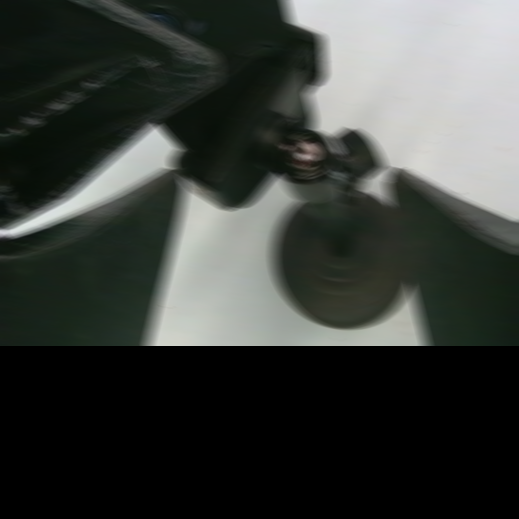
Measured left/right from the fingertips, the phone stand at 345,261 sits 0.048 m to the right.
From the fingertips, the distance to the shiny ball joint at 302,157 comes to 0.020 m.
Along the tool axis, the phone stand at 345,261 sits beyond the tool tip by 0.030 m.
